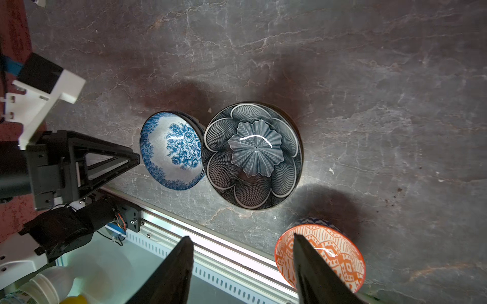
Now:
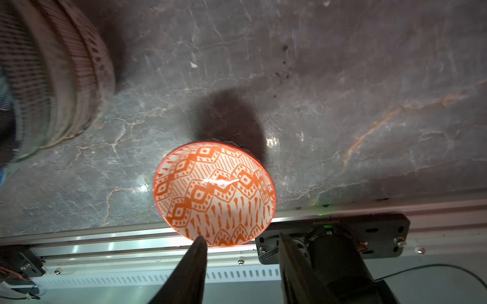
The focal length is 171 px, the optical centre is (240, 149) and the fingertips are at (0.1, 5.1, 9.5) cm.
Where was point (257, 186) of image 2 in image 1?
[339, 262]
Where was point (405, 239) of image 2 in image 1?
out of view
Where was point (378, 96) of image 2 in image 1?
[457, 248]
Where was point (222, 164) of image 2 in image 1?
[317, 233]
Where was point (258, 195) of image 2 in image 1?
[339, 270]
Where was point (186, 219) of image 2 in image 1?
[283, 259]
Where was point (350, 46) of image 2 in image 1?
[448, 210]
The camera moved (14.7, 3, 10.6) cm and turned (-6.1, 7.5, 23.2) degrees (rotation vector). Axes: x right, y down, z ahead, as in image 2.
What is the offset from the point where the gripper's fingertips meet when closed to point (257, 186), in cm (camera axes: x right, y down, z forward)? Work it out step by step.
In image 1: (339, 262)
Lens distortion: small
Corrected for the turn = (339, 262) rotated by (6.1, -7.5, -23.2) degrees = (336, 194)
Shift in x = 336 - 257 = 79 px
Pixels from centre = 336 - 240 = 96 px
Depth = (focal length × move right - pixels from centre × move ahead) / shift = (171 × 14.7 - 96 × 10.6) / 79 = (2513.7 - 1017.6) / 79 = 1496.1 / 79 = 18.9 cm
Right of the camera ≈ 1.8 cm
Down from the camera ≈ 3.8 cm
From the fingertips = (right, down, depth) - fingertips = (1.8, 3.8, 18.9) - (0.1, 5.1, 9.5) = (1.7, -1.3, 9.4) cm
Between the fingers? no
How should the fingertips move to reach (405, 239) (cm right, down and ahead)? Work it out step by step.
In image 1: out of view, so can't triangulate
Depth by eye ≈ 22.9 cm
Right of the camera ≈ 22.2 cm
Down from the camera ≈ 11.3 cm
From the fingertips = (right, down, depth) - fingertips = (22.2, 11.3, 22.9) - (0.1, 5.1, 9.5) = (22.1, 6.2, 13.4) cm
Between the fingers? no
